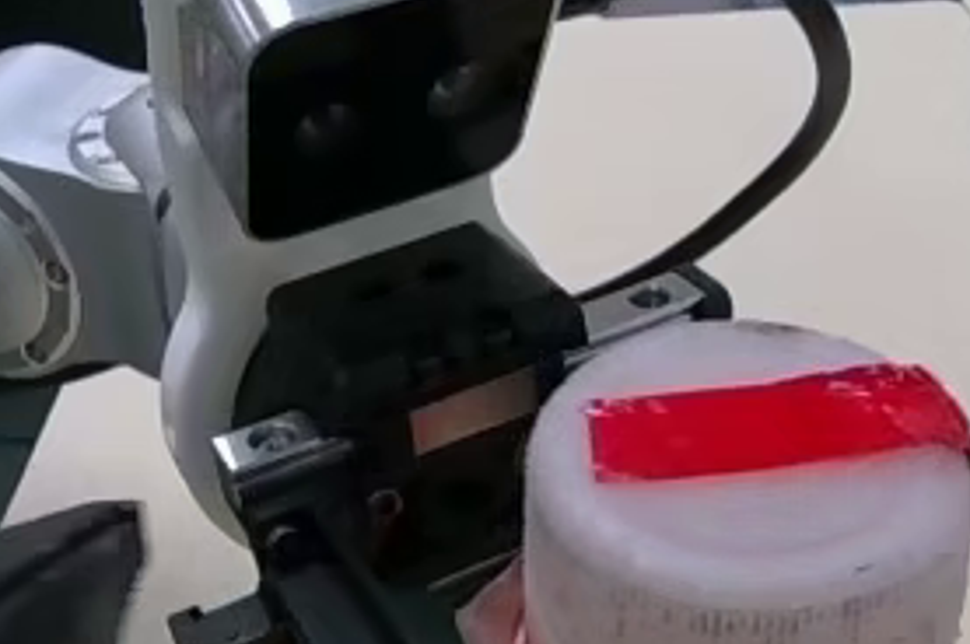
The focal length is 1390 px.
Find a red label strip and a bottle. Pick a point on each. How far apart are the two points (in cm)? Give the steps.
Red label strip: at (859, 411), depth ≈ 11.9 cm
Bottle: at (719, 638), depth ≈ 11.0 cm
Gap across the image ≈ 2.3 cm
Depth gap = 11.9 - 11.0 = 0.9 cm
Total distance = √(gap across the image² + depth gap²) = √(2.3² + 0.9²) = 2.5 cm
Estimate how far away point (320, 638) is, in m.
0.164
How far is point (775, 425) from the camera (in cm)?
11.9
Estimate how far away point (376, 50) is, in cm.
15.9
